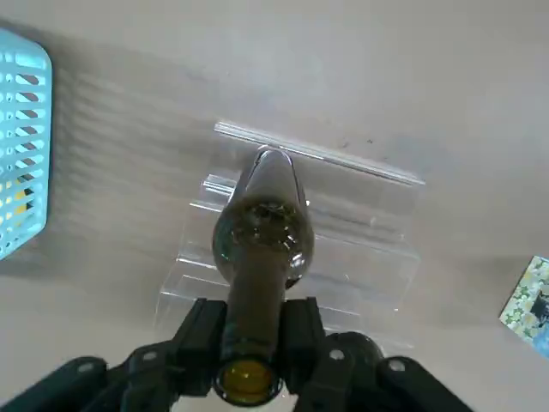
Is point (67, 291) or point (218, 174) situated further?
point (67, 291)

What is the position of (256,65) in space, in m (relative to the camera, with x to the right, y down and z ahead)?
(-0.026, -0.182, 0.417)

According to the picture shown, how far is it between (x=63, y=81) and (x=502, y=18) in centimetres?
55.5

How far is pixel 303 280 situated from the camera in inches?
20.12

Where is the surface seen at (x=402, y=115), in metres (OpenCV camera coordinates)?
(0.167, -0.125, 0.440)

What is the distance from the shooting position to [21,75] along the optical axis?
0.357m

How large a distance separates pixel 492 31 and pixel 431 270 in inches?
13.17

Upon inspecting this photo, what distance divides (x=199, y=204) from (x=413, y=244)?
321 millimetres

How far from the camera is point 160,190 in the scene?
0.463 metres

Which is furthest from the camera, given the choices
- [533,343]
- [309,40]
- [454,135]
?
[533,343]

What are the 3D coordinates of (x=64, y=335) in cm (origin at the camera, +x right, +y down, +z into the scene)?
(-34.4, 20.3, 53.2)

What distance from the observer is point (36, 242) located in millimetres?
482

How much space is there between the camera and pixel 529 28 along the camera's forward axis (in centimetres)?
41.1

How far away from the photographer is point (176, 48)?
409 millimetres

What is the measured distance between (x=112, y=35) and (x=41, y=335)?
47.1 cm

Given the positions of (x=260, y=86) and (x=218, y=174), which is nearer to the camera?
(x=260, y=86)

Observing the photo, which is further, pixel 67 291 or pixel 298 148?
pixel 67 291

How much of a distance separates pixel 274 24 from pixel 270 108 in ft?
0.326

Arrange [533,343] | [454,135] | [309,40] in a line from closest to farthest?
[309,40] → [454,135] → [533,343]

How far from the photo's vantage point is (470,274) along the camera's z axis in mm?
515

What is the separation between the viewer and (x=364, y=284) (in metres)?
0.516

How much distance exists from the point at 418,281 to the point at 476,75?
0.304 m

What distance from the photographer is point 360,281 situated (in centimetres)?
51.4
